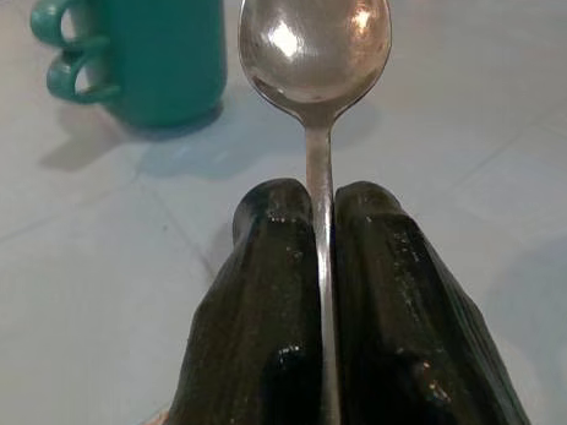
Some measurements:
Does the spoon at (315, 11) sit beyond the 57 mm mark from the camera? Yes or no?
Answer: yes
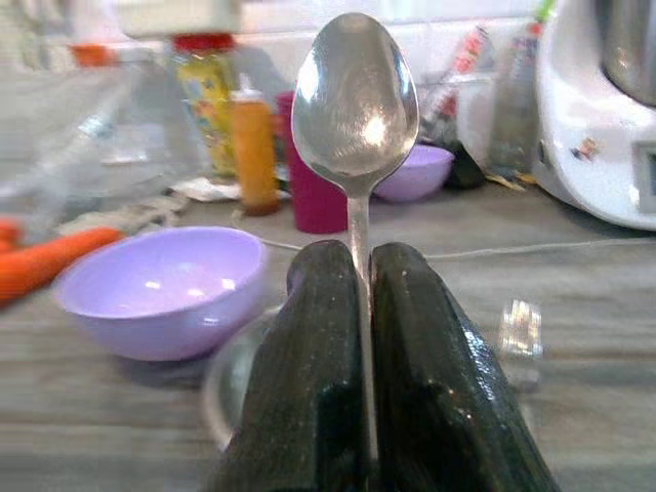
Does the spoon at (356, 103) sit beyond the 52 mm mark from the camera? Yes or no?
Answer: yes
